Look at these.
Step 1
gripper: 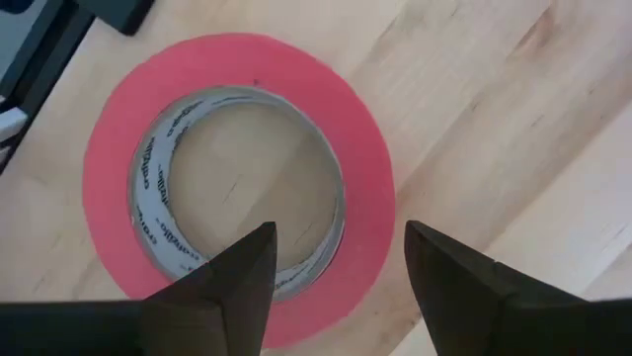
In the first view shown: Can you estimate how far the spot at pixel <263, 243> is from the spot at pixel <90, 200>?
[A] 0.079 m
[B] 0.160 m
A
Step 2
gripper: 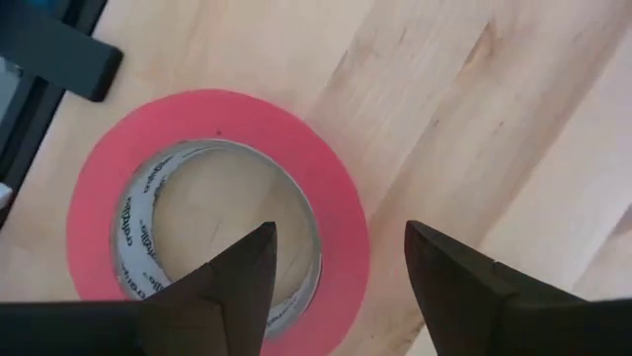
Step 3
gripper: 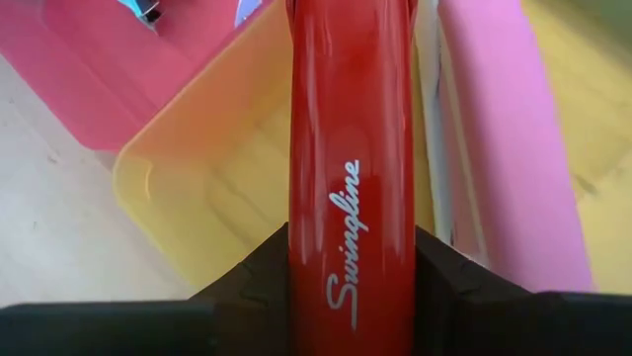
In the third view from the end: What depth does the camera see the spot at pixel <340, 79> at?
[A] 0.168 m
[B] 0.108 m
B
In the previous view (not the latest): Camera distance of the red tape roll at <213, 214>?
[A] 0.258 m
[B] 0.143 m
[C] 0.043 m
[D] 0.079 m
B
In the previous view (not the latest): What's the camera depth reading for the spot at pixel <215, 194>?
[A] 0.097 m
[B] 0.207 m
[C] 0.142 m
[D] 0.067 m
C
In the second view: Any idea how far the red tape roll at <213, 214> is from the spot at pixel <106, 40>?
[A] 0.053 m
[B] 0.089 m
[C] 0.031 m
B
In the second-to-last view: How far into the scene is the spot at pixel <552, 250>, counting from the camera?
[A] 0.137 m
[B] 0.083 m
A
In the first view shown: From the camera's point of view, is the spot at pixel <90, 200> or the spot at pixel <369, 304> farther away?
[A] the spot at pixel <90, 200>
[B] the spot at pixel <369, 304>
B
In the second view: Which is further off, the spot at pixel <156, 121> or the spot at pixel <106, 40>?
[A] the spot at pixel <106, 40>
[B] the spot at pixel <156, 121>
A
